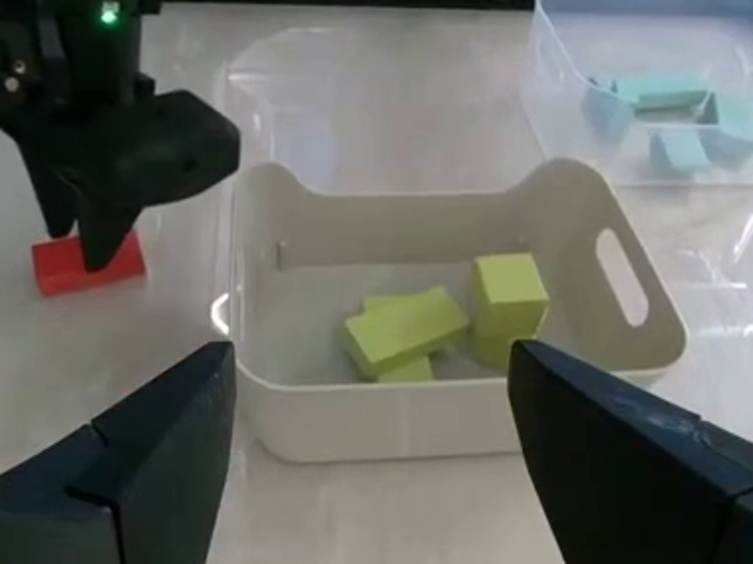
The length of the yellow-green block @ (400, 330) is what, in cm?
6.4
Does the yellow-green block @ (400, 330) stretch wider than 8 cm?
no
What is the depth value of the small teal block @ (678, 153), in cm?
43.6
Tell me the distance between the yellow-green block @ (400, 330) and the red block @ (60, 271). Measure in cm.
19.4
